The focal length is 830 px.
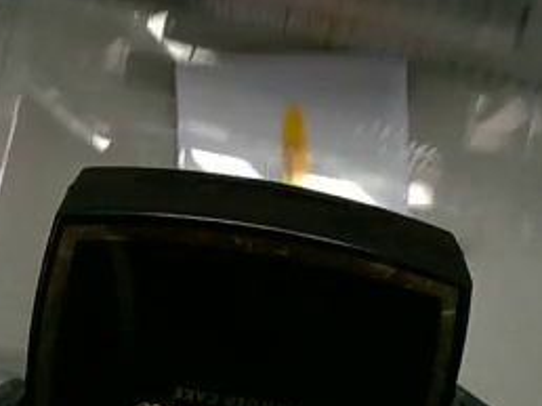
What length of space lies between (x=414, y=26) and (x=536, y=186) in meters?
0.107

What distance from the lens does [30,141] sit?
0.945 ft

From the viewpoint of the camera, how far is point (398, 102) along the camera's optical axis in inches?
10.78

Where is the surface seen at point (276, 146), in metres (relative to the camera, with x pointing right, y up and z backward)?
(0.002, 0.018, -0.270)

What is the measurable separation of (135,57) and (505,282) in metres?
0.151

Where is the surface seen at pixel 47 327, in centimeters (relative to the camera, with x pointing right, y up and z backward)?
(-3.4, -1.9, -12.3)

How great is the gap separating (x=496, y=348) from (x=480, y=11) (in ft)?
0.436

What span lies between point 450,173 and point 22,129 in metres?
0.150

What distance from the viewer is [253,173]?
0.882 ft

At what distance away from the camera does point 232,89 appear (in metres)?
0.272

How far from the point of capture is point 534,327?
28.5 cm

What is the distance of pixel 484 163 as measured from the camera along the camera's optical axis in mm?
293

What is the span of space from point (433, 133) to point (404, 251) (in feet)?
0.585

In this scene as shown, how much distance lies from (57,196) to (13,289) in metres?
0.035

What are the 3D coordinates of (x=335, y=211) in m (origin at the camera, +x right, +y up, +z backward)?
(0.010, -0.001, -0.126)

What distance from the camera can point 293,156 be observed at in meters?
0.270

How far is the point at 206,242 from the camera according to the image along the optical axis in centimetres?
11.7

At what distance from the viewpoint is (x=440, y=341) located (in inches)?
4.81
